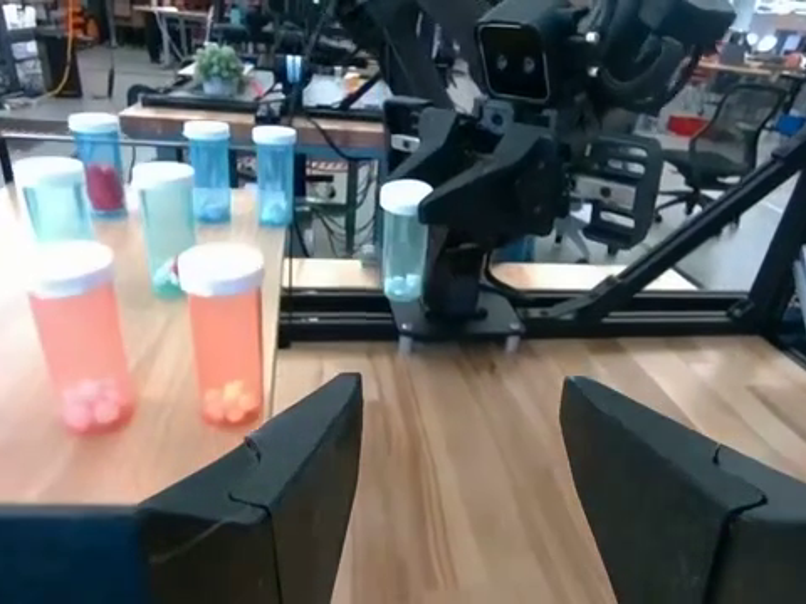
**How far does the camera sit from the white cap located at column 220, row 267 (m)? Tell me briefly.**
Looks like 0.169m.

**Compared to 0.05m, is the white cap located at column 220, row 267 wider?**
No

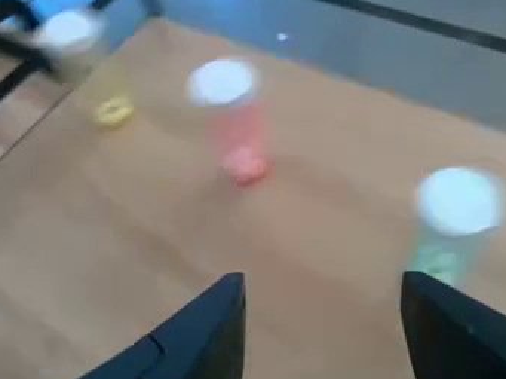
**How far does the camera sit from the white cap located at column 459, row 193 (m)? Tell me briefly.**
Looks like 0.161m.

